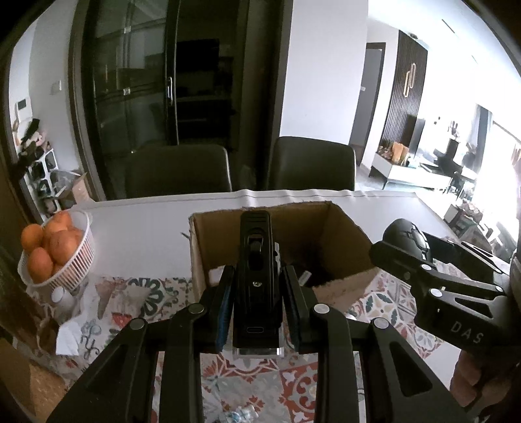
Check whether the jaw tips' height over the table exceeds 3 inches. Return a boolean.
true
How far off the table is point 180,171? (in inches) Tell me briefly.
Its height is 1.8 inches.
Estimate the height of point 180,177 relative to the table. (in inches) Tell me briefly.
It's 1.1 inches up.
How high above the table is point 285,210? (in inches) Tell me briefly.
Its height is 5.7 inches.
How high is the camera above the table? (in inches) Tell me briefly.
It's 12.8 inches up.
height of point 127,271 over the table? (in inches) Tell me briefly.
Its height is 0.0 inches.
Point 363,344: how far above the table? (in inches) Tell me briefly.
It's 9.9 inches up.
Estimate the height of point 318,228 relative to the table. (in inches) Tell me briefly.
Its height is 3.7 inches.
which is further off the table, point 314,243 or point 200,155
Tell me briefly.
It's point 200,155.
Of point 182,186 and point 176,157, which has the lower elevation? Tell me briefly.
Point 182,186 is lower.
